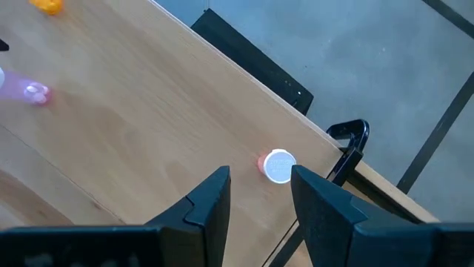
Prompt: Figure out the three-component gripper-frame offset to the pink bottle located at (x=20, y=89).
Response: 236 millimeters left, 13 millimeters up and 146 millimeters forward

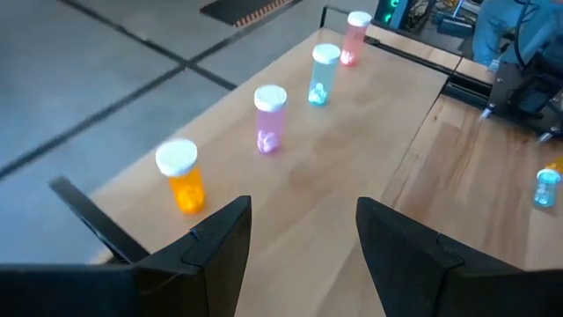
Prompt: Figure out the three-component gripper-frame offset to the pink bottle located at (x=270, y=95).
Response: 21 millimeters left, 26 millimeters up and 139 millimeters forward

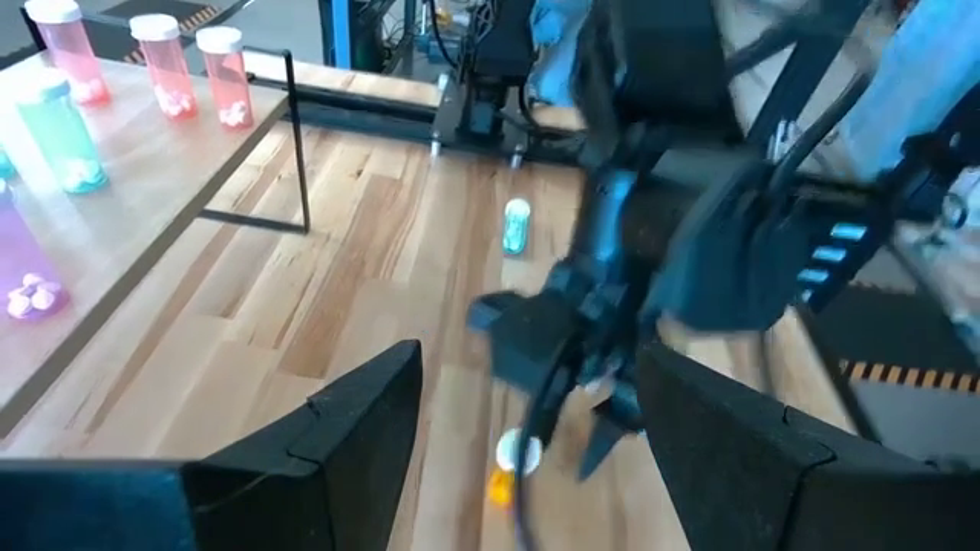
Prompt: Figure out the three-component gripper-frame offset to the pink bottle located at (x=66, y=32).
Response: 291 millimeters left, 98 millimeters up and 260 millimeters forward

